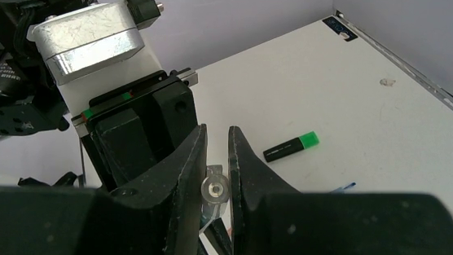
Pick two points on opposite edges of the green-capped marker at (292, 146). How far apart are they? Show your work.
Real size ~ 10.0 cm
Opposite edges: (265, 157), (317, 137)
Size in the image = sqrt((317 - 265)**2 + (157 - 137)**2) = 56 px
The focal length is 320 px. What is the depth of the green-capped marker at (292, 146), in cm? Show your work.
Depth = focal length * real size / size in the image = 320 * 10.0 / 56 = 57.1 cm
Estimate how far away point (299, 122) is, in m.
0.612
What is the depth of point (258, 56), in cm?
74.4
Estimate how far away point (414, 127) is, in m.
0.564
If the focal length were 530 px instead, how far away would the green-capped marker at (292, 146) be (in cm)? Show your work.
Depth = focal length * real size / size in the image = 530 * 10.0 / 56 = 94.6 cm
